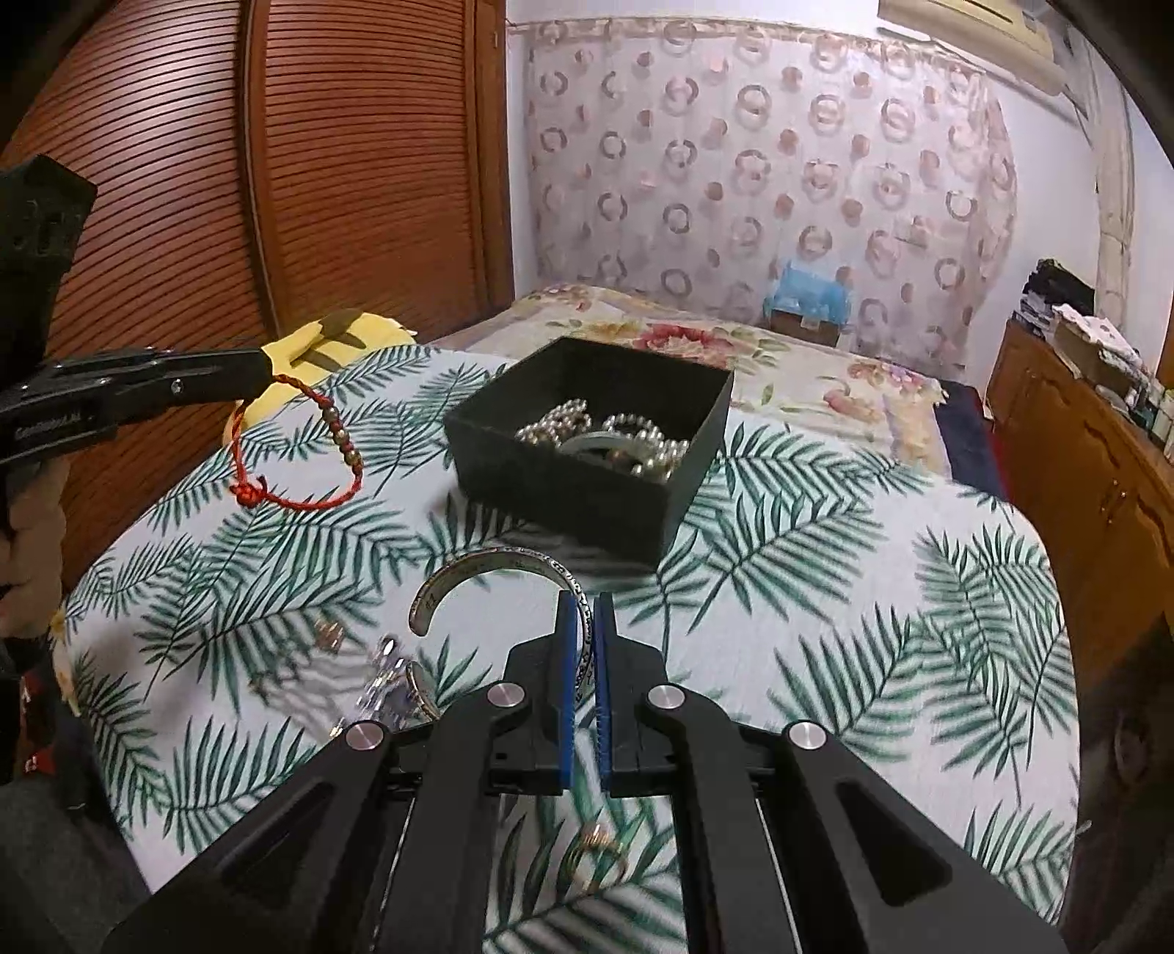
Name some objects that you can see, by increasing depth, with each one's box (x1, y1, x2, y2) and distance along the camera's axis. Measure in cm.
gold ring: [564, 822, 627, 892], 12.6 cm
black box: [444, 338, 733, 566], 20.4 cm
yellow cushion: [223, 310, 415, 444], 63.4 cm
floral bed: [434, 285, 951, 477], 93.6 cm

